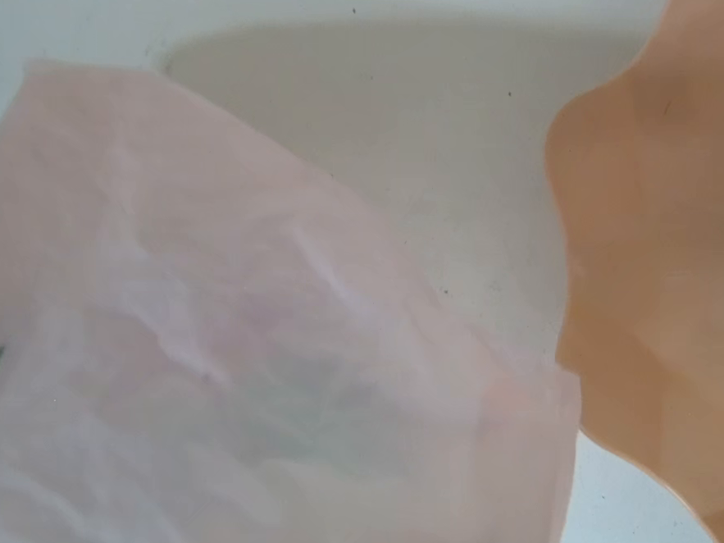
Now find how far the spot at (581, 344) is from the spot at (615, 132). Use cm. 8.4 cm
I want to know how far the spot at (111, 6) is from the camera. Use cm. 45.8 cm
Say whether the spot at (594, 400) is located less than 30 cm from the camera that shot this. yes
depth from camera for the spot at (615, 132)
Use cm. 21.4 cm
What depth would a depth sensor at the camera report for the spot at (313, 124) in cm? 35.1 cm
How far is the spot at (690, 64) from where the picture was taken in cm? 21.0 cm
